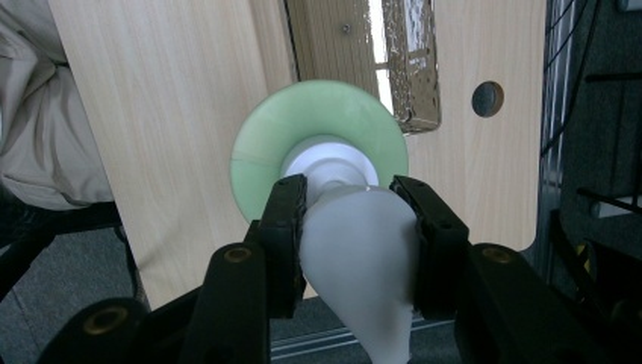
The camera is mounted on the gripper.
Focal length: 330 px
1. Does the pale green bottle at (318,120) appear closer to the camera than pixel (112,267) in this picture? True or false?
true
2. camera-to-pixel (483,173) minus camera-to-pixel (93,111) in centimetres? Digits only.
9.9
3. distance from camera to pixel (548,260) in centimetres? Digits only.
133.7
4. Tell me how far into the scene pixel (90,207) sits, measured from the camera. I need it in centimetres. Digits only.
53.1
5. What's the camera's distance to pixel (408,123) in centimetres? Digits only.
43.8
